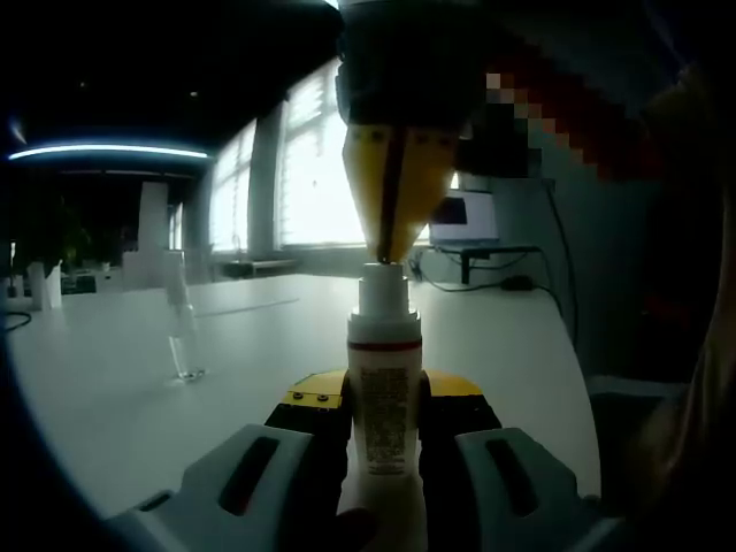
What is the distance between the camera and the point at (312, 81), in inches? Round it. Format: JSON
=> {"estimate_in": 78}
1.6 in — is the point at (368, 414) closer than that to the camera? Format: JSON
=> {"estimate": false}
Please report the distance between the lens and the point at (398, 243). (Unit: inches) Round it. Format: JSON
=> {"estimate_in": 4}
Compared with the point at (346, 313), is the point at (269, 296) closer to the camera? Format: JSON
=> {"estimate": false}
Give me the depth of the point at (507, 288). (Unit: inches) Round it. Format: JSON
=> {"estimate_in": 25}
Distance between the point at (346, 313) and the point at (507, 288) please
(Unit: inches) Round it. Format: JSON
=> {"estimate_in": 19}
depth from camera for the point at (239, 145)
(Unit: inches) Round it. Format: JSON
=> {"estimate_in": 111}
